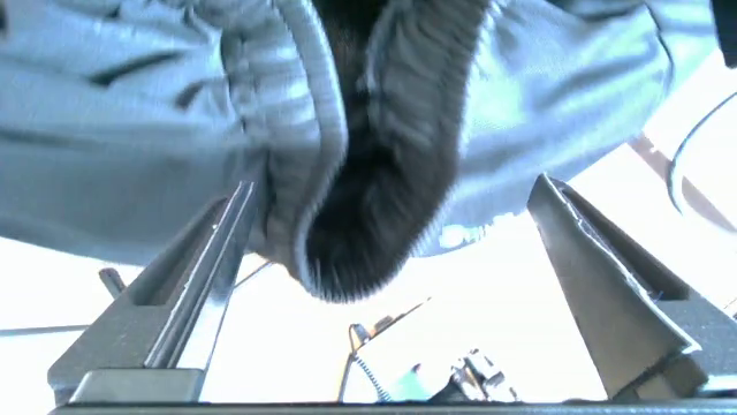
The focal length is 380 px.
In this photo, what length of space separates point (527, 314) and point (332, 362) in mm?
679

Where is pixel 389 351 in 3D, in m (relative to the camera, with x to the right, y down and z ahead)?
(0.056, 0.348, 0.914)

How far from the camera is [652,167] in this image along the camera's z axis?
1402 mm

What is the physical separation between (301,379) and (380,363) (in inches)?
7.47

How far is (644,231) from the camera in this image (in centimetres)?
132.7

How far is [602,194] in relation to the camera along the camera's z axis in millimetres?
1361

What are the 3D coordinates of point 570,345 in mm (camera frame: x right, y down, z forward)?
(648, 436, 1187)

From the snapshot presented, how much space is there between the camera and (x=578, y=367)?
1169 mm

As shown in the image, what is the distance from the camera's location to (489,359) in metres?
0.94

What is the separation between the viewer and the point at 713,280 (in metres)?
1.28

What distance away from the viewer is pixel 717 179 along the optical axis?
49.06 inches

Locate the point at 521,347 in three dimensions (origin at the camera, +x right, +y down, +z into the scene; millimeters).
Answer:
(391, 353, 948)

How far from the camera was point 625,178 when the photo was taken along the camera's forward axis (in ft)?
4.55

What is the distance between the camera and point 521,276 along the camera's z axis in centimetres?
124.3

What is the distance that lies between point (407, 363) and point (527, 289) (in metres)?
0.55

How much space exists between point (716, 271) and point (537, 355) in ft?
2.79
